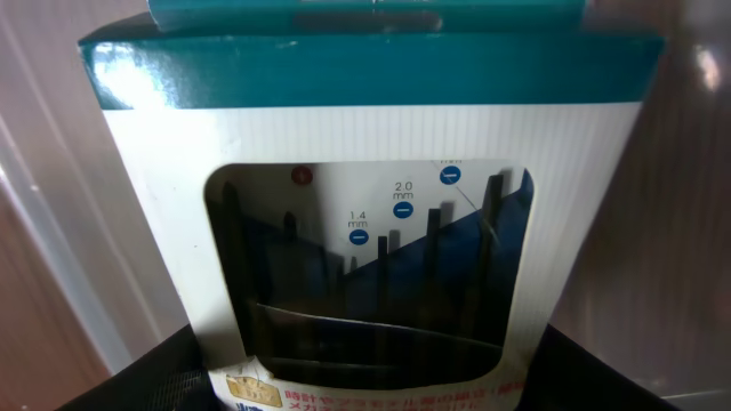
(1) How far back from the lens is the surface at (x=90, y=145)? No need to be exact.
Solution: 195 mm.
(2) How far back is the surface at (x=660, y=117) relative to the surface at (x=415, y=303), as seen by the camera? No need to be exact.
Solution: 86 mm.
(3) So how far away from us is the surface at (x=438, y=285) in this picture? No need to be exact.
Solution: 74 mm.
